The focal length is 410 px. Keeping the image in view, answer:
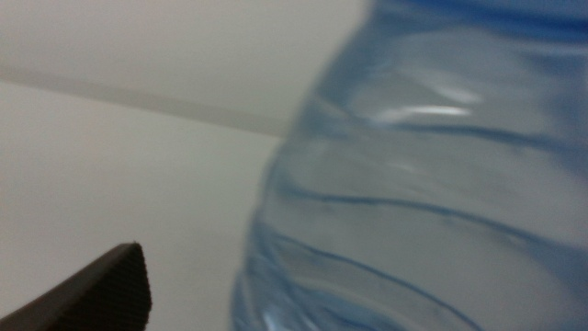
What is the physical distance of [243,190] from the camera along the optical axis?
232 millimetres

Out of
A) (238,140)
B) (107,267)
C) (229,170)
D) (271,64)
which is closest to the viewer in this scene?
(107,267)

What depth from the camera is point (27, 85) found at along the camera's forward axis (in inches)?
11.55

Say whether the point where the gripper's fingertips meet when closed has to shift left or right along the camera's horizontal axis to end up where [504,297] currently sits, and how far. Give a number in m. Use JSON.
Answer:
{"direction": "right", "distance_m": 0.046}

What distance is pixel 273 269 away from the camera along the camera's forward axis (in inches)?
7.33

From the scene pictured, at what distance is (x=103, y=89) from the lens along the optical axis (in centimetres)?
33.7

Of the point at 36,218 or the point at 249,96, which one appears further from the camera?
the point at 249,96

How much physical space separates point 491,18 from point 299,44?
0.123 metres

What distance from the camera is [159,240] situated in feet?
0.640

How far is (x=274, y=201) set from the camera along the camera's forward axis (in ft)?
0.740

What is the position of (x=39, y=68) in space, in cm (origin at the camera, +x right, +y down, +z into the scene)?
(-20.0, -8.0, 33.6)

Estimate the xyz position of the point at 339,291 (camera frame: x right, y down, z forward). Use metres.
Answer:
(0.023, 0.054, 0.181)

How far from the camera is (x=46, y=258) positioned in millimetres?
179

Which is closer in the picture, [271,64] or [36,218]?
[36,218]

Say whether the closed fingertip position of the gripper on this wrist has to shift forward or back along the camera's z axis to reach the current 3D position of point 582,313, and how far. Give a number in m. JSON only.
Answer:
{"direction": "back", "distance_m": 0.037}

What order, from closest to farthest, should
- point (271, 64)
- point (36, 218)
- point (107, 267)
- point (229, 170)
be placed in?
point (107, 267)
point (36, 218)
point (229, 170)
point (271, 64)

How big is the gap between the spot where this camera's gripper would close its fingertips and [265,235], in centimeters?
8.7

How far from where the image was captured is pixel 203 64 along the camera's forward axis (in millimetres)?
310

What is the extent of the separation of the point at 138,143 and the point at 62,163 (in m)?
0.042

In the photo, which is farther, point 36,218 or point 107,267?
point 36,218

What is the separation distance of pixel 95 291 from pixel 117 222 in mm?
112

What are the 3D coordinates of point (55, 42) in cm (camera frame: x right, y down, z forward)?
(-17.7, -9.6, 31.9)

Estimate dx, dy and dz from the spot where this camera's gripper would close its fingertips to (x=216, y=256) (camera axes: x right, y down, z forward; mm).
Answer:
(-40, 9, 73)

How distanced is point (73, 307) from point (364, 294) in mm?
125

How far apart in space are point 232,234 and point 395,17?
0.175 meters

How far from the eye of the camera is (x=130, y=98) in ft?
1.107

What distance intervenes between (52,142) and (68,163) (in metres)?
0.023
